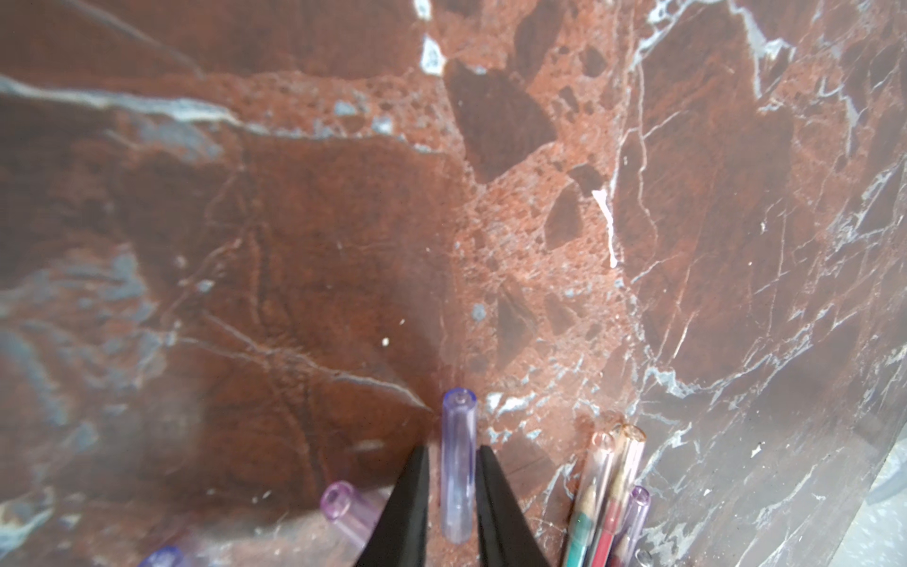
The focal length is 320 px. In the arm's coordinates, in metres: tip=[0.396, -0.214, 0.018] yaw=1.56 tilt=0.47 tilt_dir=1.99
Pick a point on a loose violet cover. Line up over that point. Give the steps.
Loose violet cover: at (459, 421)
Going straight down, the gripper lands at: (450, 460)
Offset right in the picture ≈ 0.003 m
Offset up in the picture ≈ 0.013 m
Picture right, in the arm's axes = (cos(yaw), sin(yaw)) = (cos(1.56), sin(1.56)) = (0.011, 1.000)
Picture up, in the arm's axes = (-sin(yaw), cos(yaw)) = (-1.000, 0.011)
Move = offset right × picture right + offset up × picture up = 0.003 × (0.011, 1.000) + 0.013 × (-1.000, 0.011) = (-0.013, 0.003) m
Target = tip + move = (0.396, -0.214) + (-0.013, 0.003) = (0.383, -0.211) m
Length of the move = √((-0.013)² + 0.003²) = 0.013 m
Lined up already (within 0.02 m)? 0.013 < 0.02, so yes
